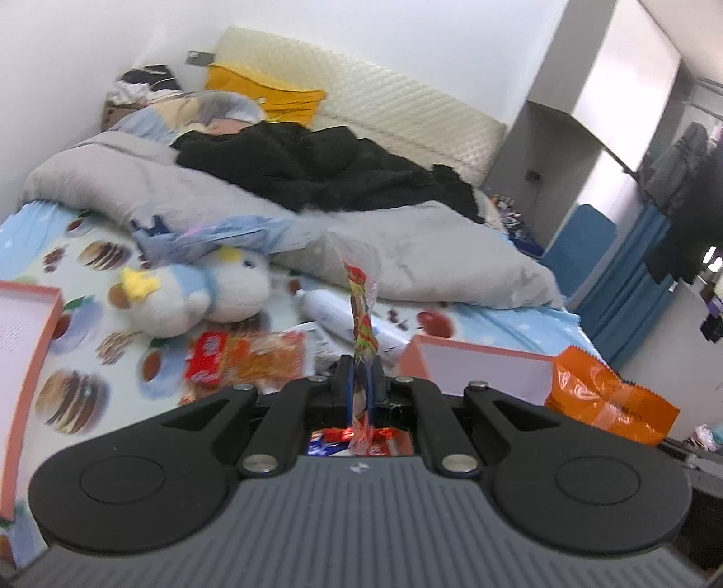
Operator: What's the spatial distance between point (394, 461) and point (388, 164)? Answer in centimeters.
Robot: 106.4 centimeters
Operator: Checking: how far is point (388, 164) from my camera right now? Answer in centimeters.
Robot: 103.6 centimeters
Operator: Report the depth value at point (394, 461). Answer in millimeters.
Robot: 61 millimeters
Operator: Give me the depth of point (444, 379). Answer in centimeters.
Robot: 53.8 centimeters
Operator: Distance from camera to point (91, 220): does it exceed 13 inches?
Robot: yep
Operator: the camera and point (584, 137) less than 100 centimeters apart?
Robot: nope
